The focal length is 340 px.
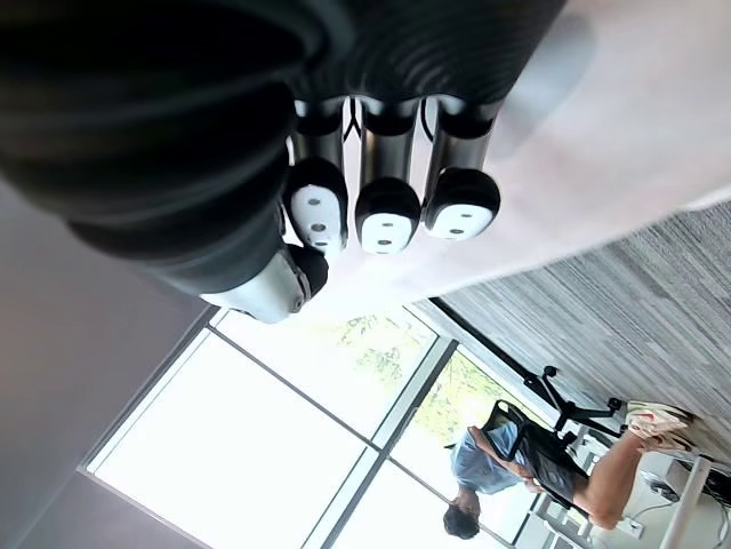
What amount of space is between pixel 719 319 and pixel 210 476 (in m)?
2.407

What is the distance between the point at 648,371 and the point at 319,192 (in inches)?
75.09

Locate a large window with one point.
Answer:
(252, 459)

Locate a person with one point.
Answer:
(486, 474)

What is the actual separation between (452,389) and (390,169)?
2611 millimetres

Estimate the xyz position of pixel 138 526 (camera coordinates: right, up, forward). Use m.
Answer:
(-1.134, -1.242, 1.780)

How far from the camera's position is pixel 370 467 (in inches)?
87.93

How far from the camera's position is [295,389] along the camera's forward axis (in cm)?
220.0

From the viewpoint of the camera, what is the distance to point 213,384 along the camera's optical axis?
2.085 metres

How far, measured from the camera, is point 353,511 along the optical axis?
2208 millimetres

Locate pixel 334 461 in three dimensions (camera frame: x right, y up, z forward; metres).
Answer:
(-0.142, -1.107, 2.205)

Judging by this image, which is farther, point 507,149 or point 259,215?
point 507,149

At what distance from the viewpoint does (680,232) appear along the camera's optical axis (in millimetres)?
904

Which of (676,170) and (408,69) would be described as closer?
(408,69)

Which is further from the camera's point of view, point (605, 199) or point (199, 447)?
point (199, 447)

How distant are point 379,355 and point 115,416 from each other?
5.086 ft

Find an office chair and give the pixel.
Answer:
[537,439]

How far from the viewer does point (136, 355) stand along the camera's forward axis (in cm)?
184.2

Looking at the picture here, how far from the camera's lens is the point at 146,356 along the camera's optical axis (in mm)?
1869

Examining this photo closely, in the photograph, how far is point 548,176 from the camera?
0.551ft
